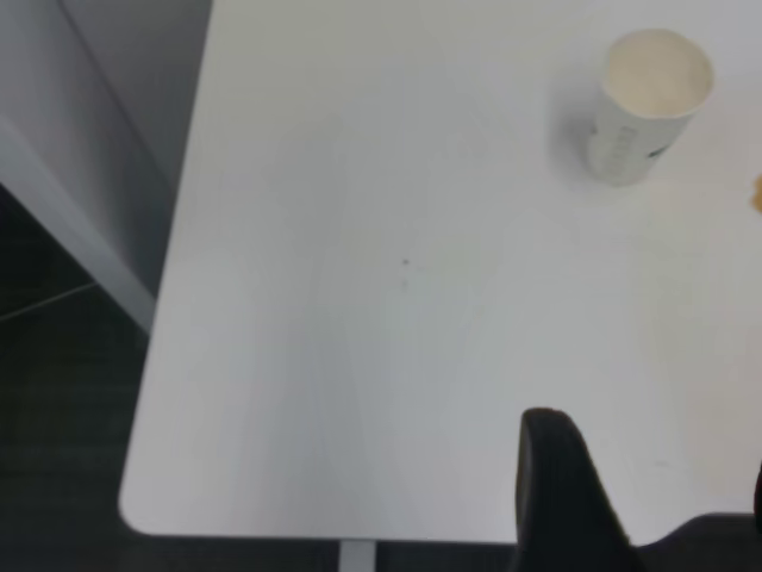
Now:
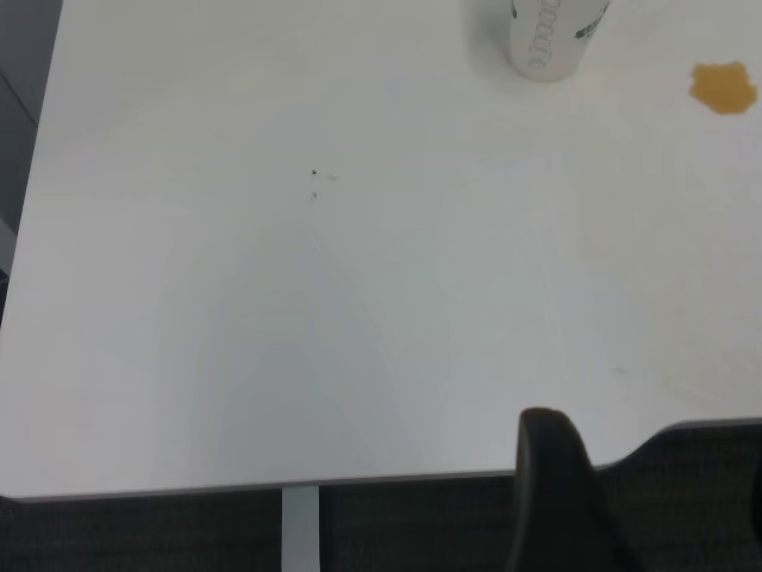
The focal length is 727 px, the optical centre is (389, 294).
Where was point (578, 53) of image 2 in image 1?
[650, 166]
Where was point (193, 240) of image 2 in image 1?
[302, 317]
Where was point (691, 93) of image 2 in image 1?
[750, 203]
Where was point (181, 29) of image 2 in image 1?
[297, 118]
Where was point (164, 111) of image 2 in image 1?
[281, 196]
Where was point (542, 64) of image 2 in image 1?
[616, 173]
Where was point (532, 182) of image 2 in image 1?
[600, 282]
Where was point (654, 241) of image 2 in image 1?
[707, 346]
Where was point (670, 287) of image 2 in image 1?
[718, 391]
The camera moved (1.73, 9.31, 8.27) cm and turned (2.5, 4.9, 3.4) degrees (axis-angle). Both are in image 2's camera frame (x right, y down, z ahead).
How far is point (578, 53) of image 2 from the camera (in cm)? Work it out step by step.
Same point in image 1: (650, 166)
Lens distortion: small
Corrected for the turn = (650, 166) rotated by (-2.5, -4.9, -3.4) degrees = (573, 188)
Shift in y = 188 - 53 = 135 px
Pixels from centre = 188 - 294 = -106 px
Depth = (focal length × move down - pixels from centre × move ahead) / shift = (727 × 9.31 - (-106) × 8.27) / 135 = (6768.37 - (-876.62)) / 135 = 7644.99 / 135 = 56.6 cm
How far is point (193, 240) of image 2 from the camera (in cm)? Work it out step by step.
Same point in image 1: (302, 317)
Lens distortion: small
Corrected for the turn = (302, 317) rotated by (-2.5, -4.9, -3.4) degrees = (240, 356)
Shift in y = 356 - 240 = 116 px
Pixels from centre = 356 - 294 = 62 px
Depth = (focal length × move down - pixels from centre × move ahead) / shift = (727 × 9.31 - 62 × 8.27) / 116 = (6768.37 - 512.74) / 116 = 6255.63 / 116 = 53.9 cm
